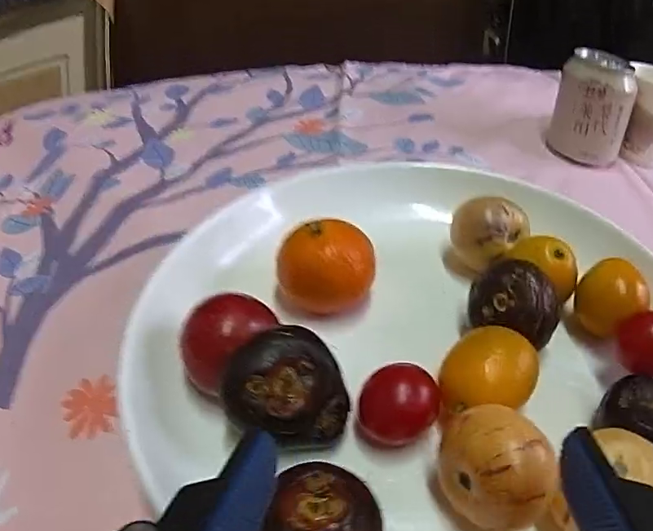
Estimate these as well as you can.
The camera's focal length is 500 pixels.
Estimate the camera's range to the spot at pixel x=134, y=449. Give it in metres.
Its depth is about 0.147 metres.
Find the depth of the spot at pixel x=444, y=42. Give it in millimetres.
Close to 1028 millimetres.
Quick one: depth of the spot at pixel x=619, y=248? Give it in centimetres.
That's 23.6 centimetres.
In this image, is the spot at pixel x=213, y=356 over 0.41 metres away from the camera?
no
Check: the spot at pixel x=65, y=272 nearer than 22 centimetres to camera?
no
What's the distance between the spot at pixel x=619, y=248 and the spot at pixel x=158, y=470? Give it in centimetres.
24.2 centimetres
